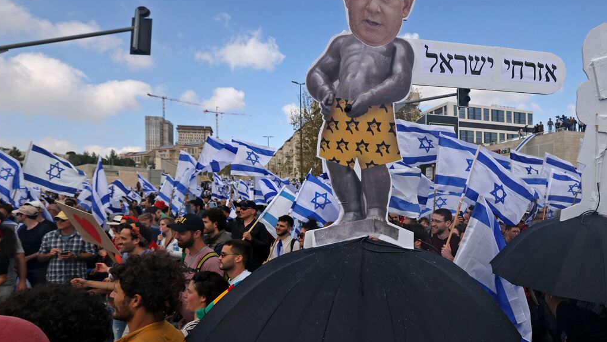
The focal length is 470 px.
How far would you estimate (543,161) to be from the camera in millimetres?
10036

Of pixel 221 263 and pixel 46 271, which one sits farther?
pixel 46 271

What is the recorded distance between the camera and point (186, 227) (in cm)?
511

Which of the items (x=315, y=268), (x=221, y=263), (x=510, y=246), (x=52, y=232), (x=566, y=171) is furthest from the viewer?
(x=566, y=171)

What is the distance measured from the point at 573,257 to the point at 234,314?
6.90 feet

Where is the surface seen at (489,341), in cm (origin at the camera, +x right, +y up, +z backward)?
(77, -70, -192)

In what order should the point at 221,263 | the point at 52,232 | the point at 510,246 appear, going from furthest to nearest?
the point at 52,232 > the point at 221,263 > the point at 510,246

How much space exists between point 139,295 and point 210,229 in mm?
3785

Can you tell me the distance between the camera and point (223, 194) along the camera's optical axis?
77.9 feet

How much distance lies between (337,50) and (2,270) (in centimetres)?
467

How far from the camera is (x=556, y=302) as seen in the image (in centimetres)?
372

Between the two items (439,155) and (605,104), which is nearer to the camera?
(605,104)

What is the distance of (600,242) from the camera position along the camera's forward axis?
9.22 feet

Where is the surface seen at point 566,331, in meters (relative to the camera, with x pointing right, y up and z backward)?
(1.76, -1.08, -3.09)

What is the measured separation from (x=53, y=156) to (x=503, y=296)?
380 inches

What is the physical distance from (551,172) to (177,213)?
29.1ft

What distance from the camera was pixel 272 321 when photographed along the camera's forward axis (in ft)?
6.15

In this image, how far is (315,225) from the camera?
6518 millimetres

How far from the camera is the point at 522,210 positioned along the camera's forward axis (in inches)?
223

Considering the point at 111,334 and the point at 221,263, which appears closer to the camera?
the point at 111,334

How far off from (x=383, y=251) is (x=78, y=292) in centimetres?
139

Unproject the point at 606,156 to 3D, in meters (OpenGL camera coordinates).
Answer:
(2.40, 0.11, -3.61)

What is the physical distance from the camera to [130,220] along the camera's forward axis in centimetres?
640
